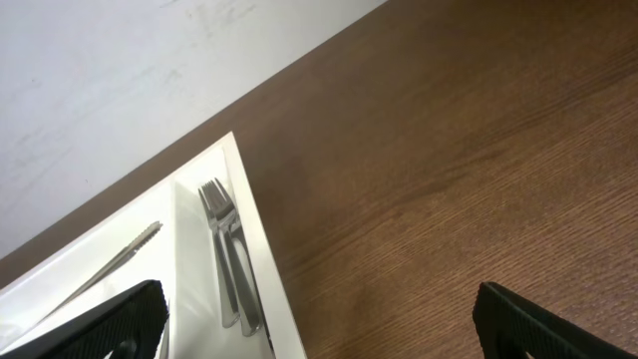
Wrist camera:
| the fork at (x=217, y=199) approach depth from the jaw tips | 9.9 inches |
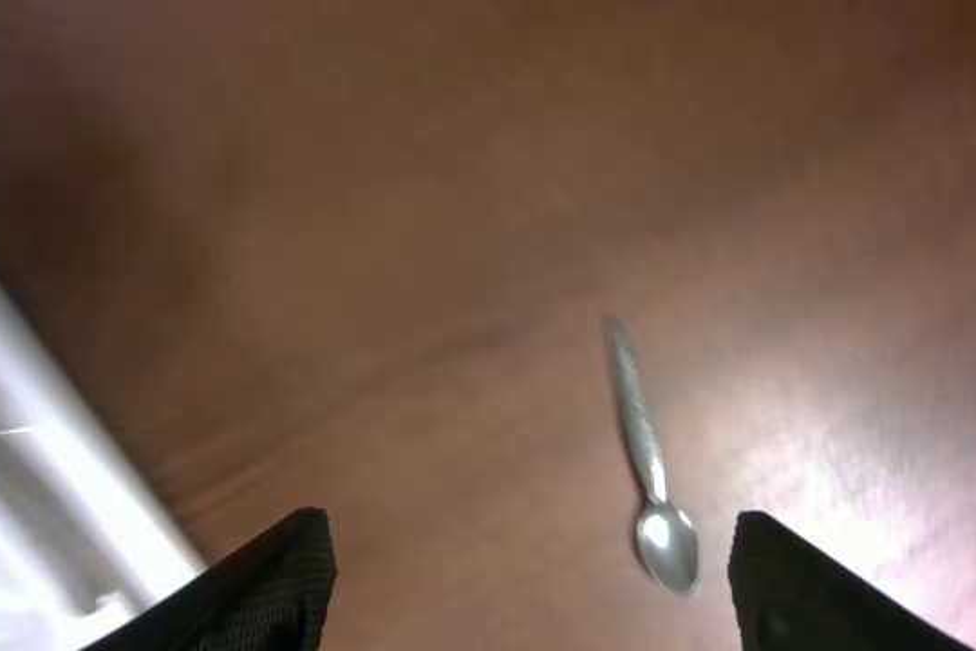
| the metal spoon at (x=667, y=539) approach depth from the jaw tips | 5.5 inches |
